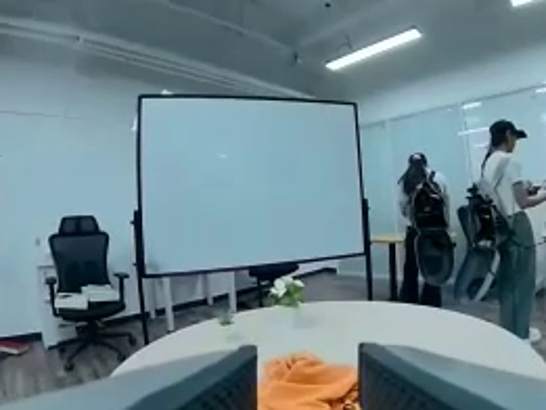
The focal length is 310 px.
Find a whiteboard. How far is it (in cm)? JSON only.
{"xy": [243, 183], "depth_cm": 158.0}
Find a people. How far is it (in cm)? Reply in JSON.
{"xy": [423, 197], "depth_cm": 259.4}
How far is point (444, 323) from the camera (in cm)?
83.4
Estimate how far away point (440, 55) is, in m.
3.976
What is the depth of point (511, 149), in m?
1.909
